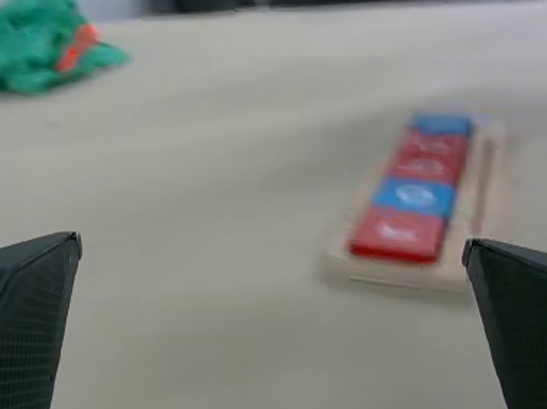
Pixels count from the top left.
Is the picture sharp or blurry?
Blurry
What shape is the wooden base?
Roughly rectangular
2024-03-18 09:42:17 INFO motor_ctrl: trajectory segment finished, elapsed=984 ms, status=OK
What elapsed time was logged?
984 ms
Which is further into the scene, the blocks located at (x=420, y=179) or the spot at pixel (x=492, y=337)?
the blocks located at (x=420, y=179)
depth from camera for the spot at pixel (x=32, y=327)
I need it in centimetres.
about 7.5 cm
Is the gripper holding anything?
No, there is nothing between the gripper's fingers.
As seen in the photo, which lies farther from the camera: the spot at pixel (x=13, y=67) or the spot at pixel (x=512, y=223)?
the spot at pixel (x=13, y=67)
Looking at this photo, what's the depth of the spot at pixel (x=83, y=44), in centimetres?
about 57.4 cm
